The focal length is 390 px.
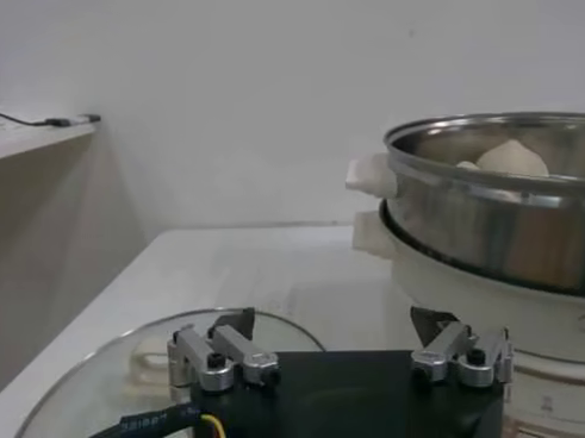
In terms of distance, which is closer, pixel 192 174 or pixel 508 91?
pixel 508 91

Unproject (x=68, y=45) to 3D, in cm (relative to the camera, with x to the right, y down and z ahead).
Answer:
(-36.9, -28.6, 66.4)

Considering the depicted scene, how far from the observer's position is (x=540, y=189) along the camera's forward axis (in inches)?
8.54

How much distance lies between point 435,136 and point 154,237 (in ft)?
1.857

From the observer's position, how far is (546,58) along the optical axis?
0.590 m

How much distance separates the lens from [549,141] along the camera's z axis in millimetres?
420

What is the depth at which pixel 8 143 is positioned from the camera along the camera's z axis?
53.8cm

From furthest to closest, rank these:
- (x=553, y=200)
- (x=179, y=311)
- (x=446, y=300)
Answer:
(x=179, y=311)
(x=446, y=300)
(x=553, y=200)

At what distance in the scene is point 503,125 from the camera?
1.442 ft

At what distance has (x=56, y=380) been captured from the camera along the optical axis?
0.407 meters

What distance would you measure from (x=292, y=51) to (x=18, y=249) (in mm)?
670

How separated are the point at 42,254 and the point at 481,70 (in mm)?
889

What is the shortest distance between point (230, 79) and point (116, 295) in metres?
0.382

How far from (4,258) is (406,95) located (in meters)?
0.850

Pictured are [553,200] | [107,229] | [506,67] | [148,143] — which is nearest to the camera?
[553,200]

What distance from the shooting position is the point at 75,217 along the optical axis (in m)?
0.777

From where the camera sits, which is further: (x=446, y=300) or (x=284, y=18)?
(x=284, y=18)

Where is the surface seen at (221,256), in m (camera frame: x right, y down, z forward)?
(-0.115, 0.061, 0.641)

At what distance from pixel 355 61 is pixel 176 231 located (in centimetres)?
44.1

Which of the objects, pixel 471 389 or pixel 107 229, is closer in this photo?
pixel 471 389

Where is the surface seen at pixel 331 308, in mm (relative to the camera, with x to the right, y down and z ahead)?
(49, 112, 485)

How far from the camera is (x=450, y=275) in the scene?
0.908 feet

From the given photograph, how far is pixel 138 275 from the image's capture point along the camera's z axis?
0.601 m
